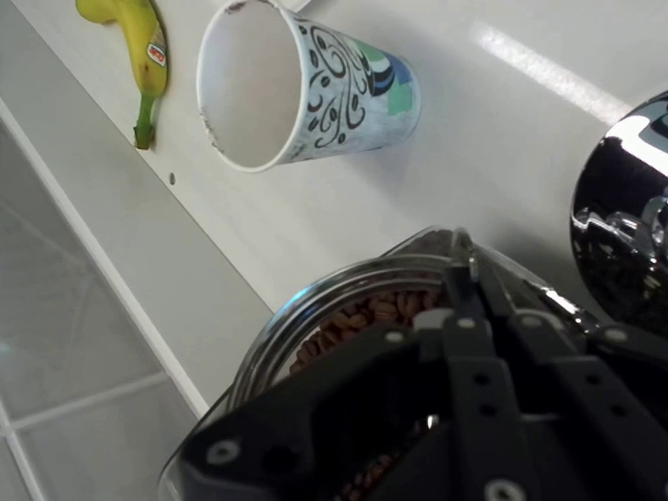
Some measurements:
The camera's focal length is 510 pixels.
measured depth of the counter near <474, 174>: 30.6 centimeters
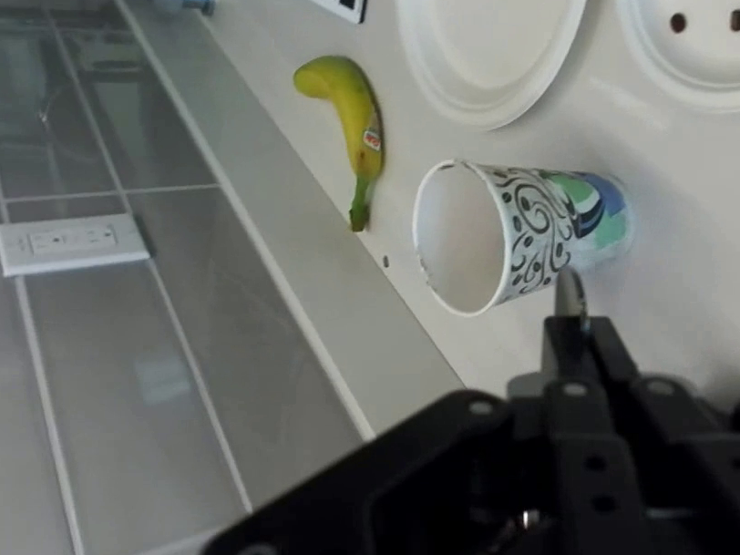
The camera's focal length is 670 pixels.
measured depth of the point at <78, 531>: 44.6 centimeters
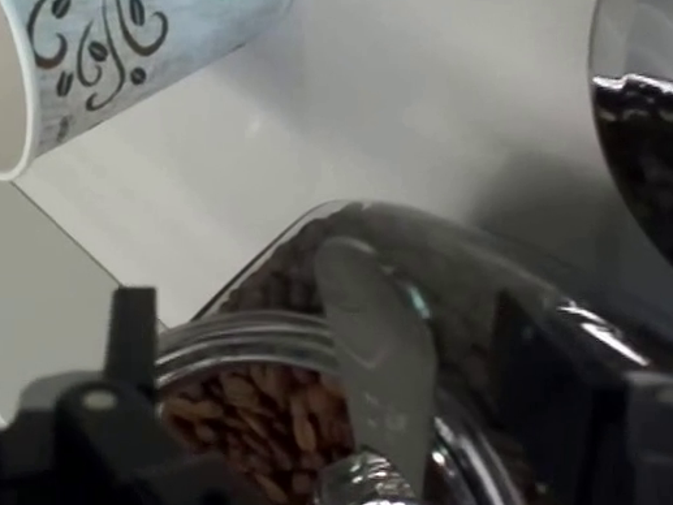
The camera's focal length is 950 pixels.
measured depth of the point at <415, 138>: 31.8 centimeters
